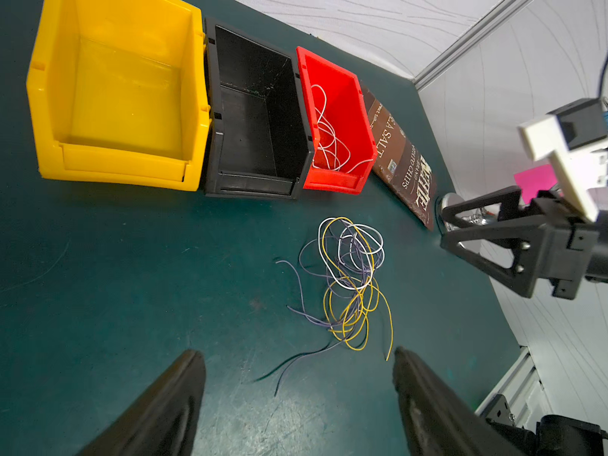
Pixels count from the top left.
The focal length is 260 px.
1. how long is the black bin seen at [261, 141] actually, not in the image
18.1cm
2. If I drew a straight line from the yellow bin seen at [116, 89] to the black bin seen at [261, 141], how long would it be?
17.1cm
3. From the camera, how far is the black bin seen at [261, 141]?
36.5cm
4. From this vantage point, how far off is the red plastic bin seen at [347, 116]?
42.8cm
